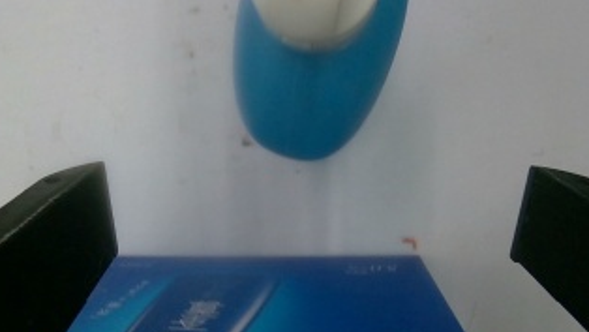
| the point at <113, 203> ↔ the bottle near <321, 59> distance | 25.7 cm |
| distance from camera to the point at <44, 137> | 31.3 cm |
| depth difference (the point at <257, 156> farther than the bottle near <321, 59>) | 18.4 cm |
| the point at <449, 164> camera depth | 28.1 cm |
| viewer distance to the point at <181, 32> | 29.3 cm |
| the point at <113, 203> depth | 31.1 cm |
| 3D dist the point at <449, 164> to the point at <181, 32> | 21.2 cm |
